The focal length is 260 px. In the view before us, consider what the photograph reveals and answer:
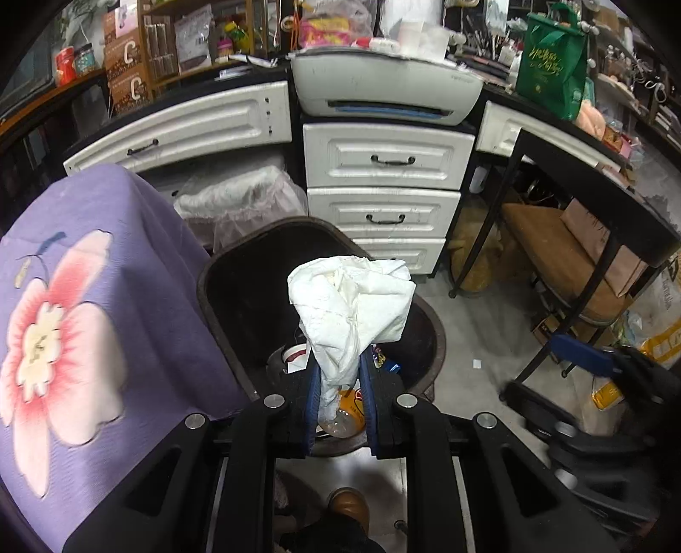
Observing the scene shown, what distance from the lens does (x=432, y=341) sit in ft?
0.876

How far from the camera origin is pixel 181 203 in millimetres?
605

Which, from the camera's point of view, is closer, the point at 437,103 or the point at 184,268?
the point at 184,268

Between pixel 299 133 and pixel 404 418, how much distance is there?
62.4cm

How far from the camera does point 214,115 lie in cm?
44.4

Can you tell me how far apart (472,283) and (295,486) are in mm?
893

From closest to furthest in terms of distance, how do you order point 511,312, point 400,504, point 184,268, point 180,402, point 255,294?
point 180,402 → point 184,268 → point 255,294 → point 400,504 → point 511,312

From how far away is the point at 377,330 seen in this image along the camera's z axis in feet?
0.374

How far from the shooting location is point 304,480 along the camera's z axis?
56.7 cm

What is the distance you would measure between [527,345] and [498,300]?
224 mm

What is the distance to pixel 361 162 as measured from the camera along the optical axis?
23.16 inches

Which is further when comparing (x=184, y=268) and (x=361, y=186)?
(x=361, y=186)

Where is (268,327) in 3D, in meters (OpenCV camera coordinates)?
(-0.143, 0.083, 0.496)

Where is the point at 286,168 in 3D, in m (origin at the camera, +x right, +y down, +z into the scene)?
(-0.141, -0.305, 0.622)

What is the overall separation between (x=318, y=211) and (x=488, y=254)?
61.8 centimetres

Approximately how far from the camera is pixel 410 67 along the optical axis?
36.2 cm

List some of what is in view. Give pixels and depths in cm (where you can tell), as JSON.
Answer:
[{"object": "lined bin", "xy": [243, 200], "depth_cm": 59.7}, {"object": "brown trash bin", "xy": [221, 306], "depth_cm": 33.9}, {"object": "black stool", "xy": [566, 255]}, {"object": "crumpled white tissue", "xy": [351, 304], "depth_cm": 11.8}, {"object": "printer", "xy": [383, 85], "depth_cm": 40.5}, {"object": "orange bottle", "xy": [351, 404], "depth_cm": 26.8}]

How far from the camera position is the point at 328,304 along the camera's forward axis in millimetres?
112
